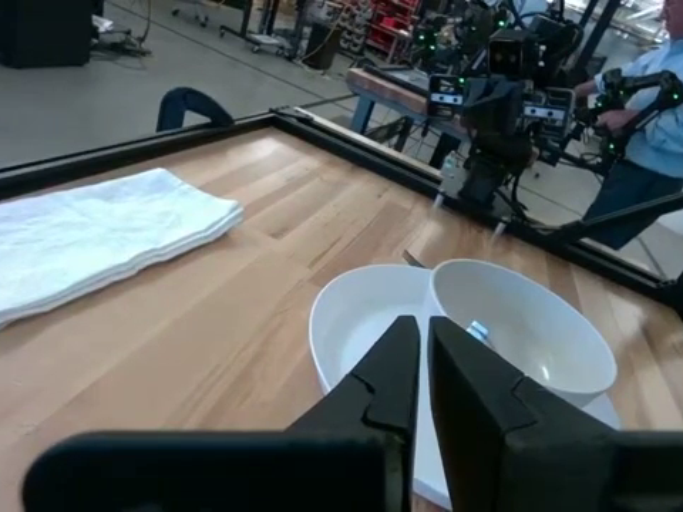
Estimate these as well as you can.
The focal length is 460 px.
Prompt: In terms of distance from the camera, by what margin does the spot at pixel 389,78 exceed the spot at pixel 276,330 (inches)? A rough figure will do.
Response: 61 inches

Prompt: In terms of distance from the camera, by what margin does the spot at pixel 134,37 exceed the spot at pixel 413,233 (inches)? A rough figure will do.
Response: 133 inches

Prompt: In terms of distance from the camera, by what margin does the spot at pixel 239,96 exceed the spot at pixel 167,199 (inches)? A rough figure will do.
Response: 123 inches

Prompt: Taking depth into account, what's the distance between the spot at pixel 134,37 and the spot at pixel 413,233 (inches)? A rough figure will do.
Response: 166 inches

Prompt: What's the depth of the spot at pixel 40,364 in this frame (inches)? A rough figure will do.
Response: 11 inches

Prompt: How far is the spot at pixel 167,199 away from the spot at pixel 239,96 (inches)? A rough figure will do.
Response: 133 inches

